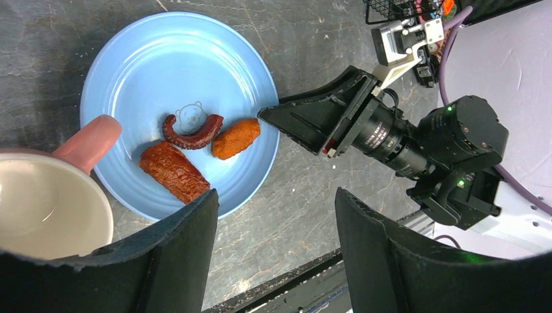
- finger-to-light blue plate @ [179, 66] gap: 0.186 metres
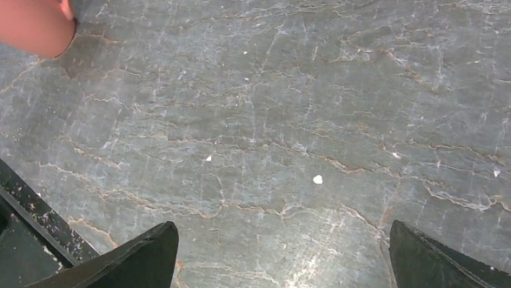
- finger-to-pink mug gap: 0.400 metres
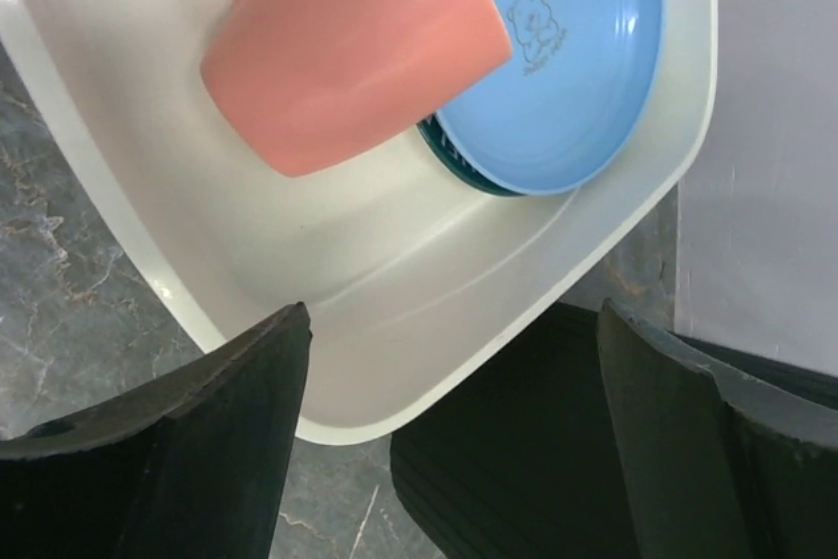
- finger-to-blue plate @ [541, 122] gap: 0.247 metres
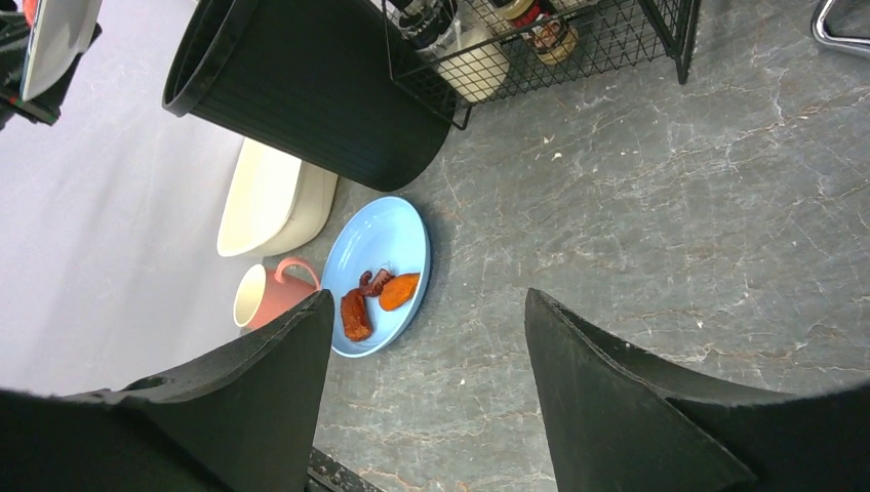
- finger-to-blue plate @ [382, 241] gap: 0.426 metres
